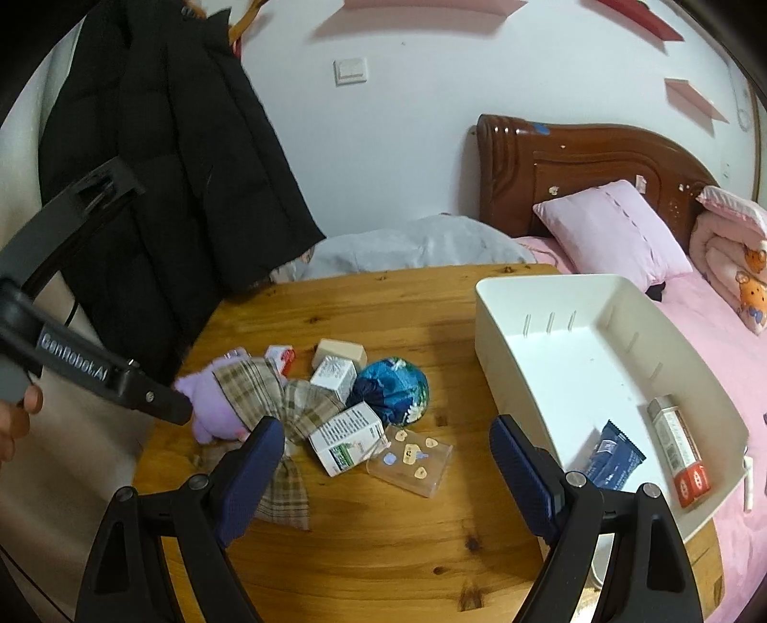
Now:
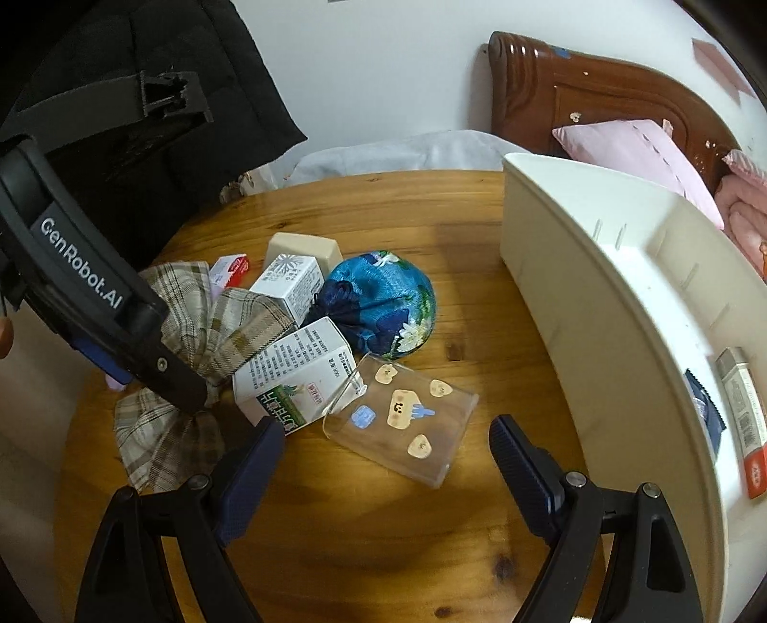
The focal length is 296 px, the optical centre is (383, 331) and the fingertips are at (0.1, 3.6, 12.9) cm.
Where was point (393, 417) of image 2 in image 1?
[406, 458]
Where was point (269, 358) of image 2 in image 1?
[332, 427]
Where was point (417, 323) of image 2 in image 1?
[417, 405]
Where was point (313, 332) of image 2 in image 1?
[357, 412]
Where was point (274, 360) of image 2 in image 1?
[336, 428]
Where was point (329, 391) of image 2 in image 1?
[368, 446]
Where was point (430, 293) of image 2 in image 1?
[426, 386]
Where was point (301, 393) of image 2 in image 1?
[353, 447]
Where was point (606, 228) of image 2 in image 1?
[558, 317]
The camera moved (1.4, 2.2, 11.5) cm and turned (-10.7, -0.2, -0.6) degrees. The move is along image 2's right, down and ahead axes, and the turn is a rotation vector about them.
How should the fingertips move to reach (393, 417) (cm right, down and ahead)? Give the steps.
Match in image 1: (406, 458)
Lens distortion: too large to triangulate
Depth ≈ 14.1 cm
Right of the camera = (x - centre x) · depth / focal length = (393 - 383) · 14.1 / 296 = 0.5 cm
Down from the camera = (y - centre y) · depth / focal length = (417 - 331) · 14.1 / 296 = 4.1 cm
Offset = (right, down, depth) - fingertips = (0.5, 4.1, 14.1) - (0.1, 3.6, 12.9) = (0.4, 0.5, 1.2) cm
Between the fingers? maybe
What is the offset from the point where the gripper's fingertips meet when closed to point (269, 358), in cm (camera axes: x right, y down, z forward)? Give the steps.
Match in image 1: (332, 427)
Lens distortion: small
Corrected for the turn = (332, 427) rotated by (10.7, 0.2, 0.6) degrees = (334, 368)
Shift in x = 334 - 269 = 65 px
Pixels from centre = 334 - 383 = -49 px
Depth = (focal length · move right - pixels from centre · move ahead) / shift = (296 · 1.4 - (-49) · 11.5) / 65 = (414.4 - (-563.5)) / 65 = 977.9 / 65 = 15.0 cm
Right of the camera ≈ -6.1 cm
Down from the camera ≈ 1.4 cm
Offset = (right, down, depth) - fingertips = (-6.1, 1.4, 15.0) - (0.1, 3.6, 12.9) = (-6.2, -2.2, 2.1) cm
Between the fingers? no
